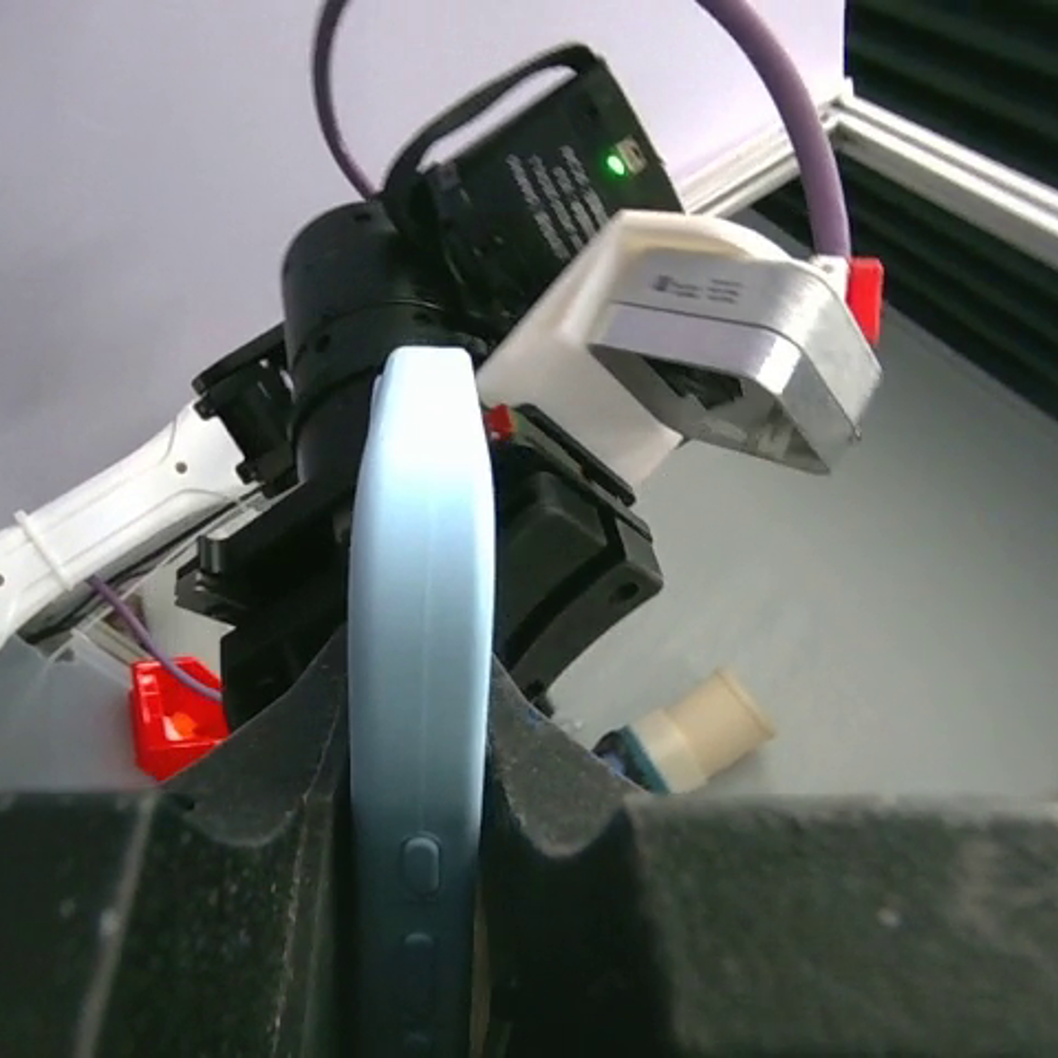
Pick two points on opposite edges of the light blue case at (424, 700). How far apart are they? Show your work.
Real size ≈ 1.3 cm
Edge pixels: (351, 700), (486, 700)
Size in the image = 486 - 351 = 135 px
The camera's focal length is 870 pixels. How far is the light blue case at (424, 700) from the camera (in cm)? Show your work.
Depth = focal length × real size / size in the image = 870 × 1.3 / 135 = 8.4 cm
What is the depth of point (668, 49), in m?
0.709
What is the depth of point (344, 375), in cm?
22.1
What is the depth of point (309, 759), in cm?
8.6
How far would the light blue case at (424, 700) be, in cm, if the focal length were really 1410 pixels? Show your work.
Depth = focal length × real size / size in the image = 1410 × 1.3 / 135 = 13.6 cm
